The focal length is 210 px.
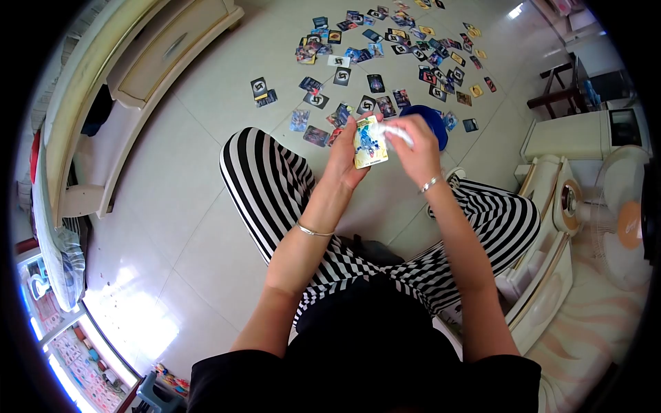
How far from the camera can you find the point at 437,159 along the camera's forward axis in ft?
0.958

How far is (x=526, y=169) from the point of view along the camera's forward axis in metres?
0.679

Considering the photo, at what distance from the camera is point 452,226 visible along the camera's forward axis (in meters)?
0.309

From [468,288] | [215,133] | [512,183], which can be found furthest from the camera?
[512,183]

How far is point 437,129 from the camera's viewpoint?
2.232 ft

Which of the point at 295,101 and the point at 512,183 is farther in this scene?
the point at 512,183

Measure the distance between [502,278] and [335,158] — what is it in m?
0.669

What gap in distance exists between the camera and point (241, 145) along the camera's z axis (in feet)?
0.949

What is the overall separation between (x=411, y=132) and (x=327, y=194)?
15.8cm

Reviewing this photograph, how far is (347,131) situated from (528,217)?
405 mm

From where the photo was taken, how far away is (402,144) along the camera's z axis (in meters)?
0.303

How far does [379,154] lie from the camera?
12.78 inches

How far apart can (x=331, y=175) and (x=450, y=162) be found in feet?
2.135

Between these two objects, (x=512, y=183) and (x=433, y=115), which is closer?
(x=433, y=115)

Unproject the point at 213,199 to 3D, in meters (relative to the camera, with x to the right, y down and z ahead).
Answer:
(-0.473, -0.047, 0.716)

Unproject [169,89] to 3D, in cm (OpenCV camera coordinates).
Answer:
(-78.0, -56.8, 62.6)

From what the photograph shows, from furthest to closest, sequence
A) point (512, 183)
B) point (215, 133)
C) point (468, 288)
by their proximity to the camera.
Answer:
point (512, 183) → point (215, 133) → point (468, 288)

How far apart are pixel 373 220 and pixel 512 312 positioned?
578 mm

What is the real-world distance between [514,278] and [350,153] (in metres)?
0.676

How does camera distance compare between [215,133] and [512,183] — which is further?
[512,183]

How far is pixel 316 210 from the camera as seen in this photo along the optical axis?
1.092ft

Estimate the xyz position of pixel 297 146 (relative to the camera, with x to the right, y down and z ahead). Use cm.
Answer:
(-14.0, -22.8, 71.3)

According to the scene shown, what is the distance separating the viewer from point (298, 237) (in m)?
0.331
